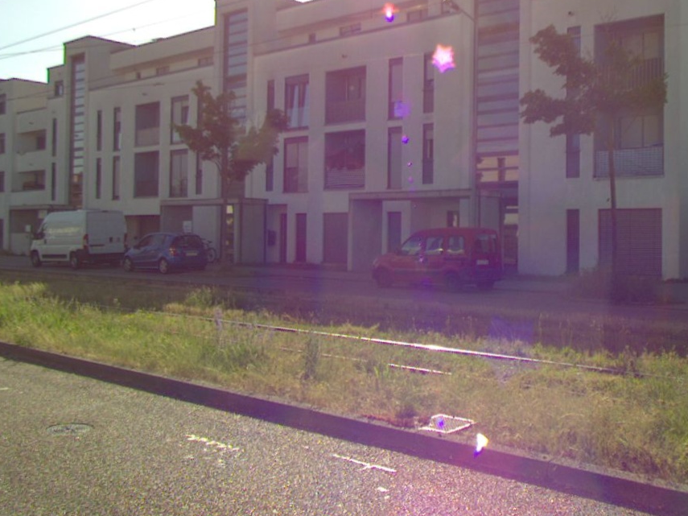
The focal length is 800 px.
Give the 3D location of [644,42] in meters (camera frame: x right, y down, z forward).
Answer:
(10.47, -7.27, 26.79)

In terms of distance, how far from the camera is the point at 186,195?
4287cm

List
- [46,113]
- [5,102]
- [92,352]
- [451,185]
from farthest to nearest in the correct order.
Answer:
[5,102] > [46,113] > [451,185] > [92,352]

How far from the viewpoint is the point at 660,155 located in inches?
990

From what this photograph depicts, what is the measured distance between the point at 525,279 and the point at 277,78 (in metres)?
17.8

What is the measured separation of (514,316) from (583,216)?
13.4m

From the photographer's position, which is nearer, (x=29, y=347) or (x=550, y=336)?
(x=29, y=347)

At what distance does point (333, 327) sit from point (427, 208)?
68.5ft

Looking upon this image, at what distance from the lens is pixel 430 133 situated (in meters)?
31.7

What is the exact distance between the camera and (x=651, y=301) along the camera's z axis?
17.8m

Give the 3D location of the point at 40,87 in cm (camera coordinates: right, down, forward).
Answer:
(-2264, -1250, 6179)

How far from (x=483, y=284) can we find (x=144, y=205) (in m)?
28.3

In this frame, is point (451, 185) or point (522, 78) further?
point (451, 185)

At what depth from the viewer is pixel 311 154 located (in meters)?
36.4

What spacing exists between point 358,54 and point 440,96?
4.99 metres

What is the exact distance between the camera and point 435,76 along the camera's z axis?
1234 inches

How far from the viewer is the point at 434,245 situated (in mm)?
22421

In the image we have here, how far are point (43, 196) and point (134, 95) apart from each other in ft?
37.9

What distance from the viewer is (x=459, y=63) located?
100ft

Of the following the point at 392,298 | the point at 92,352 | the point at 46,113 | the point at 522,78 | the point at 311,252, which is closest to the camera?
the point at 92,352

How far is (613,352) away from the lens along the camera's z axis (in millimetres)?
9807

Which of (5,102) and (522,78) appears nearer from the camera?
(522,78)

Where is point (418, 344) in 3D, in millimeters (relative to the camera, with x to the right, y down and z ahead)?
(1068, 1162, 11248)
